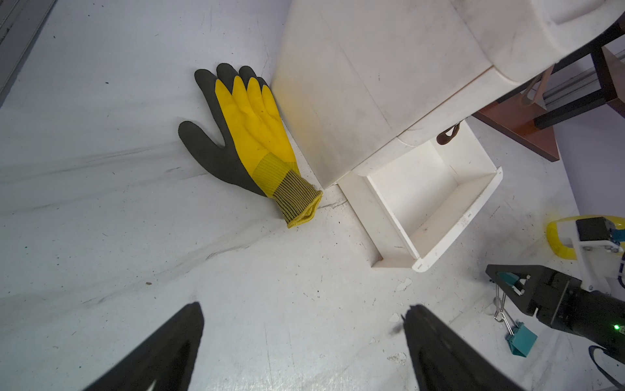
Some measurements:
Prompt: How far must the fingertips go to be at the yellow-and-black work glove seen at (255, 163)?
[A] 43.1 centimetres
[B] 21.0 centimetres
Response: B

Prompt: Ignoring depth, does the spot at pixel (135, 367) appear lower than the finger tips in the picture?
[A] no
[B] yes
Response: B

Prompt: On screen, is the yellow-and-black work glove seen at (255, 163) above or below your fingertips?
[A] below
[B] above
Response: B

